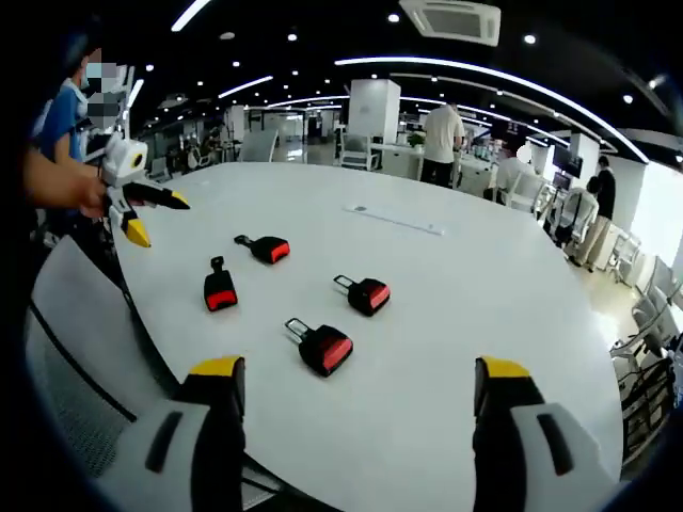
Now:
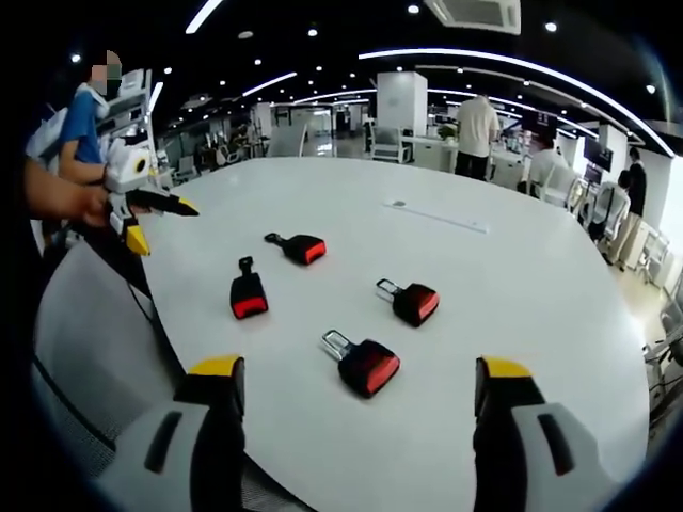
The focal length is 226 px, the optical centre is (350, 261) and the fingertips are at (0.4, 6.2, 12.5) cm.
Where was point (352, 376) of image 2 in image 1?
[312, 357]
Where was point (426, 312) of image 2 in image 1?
[377, 302]
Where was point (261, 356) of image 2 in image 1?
[232, 343]
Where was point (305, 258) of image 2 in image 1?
[271, 258]
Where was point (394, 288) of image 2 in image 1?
[349, 283]
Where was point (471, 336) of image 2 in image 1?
[424, 326]
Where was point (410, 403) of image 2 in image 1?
[365, 383]
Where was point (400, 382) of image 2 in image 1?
[354, 363]
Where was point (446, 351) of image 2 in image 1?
[399, 338]
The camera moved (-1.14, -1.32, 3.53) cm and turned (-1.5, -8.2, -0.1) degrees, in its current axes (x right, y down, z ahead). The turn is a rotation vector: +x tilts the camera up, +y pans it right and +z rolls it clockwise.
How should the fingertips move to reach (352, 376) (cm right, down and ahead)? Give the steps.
In image 1: (312, 357)
Lens distortion: too large to triangulate
Depth by eye ≈ 19.2 cm
Right of the camera ≈ 0.2 cm
Down from the camera ≈ 10.8 cm
Offset = (right, down, depth) − fingertips = (0.2, 10.8, 19.2) − (0.4, 6.2, 12.5) = (-0.2, 4.6, 6.7) cm
Is that point where the fingertips would close? no
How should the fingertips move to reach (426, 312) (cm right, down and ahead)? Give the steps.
In image 1: (377, 302)
Lens distortion: too large to triangulate
Depth by eye ≈ 25.7 cm
Right of the camera ≈ 9.1 cm
Down from the camera ≈ 6.1 cm
Offset = (right, down, depth) − fingertips = (9.1, 6.1, 25.7) − (0.4, 6.2, 12.5) = (8.7, -0.1, 13.2) cm
Is that point where the fingertips would close? no
